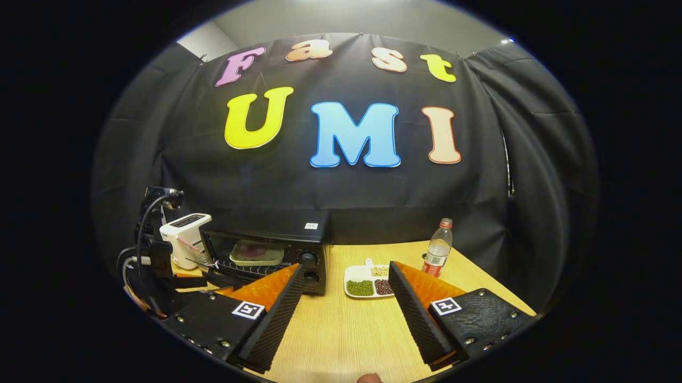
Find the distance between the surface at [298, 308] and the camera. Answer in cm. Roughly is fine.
29cm

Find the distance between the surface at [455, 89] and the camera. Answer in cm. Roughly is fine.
55cm

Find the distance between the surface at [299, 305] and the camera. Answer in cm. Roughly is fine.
30cm

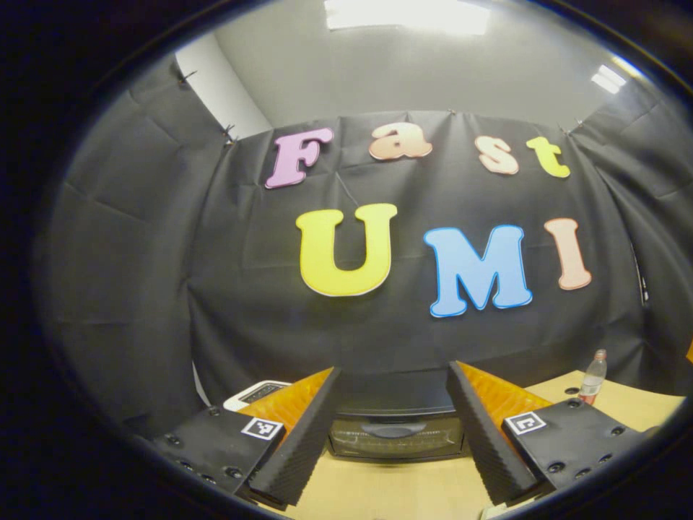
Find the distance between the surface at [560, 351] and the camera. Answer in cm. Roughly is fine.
47cm

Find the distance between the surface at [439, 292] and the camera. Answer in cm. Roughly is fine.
66cm

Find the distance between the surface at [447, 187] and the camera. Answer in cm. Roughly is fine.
75cm

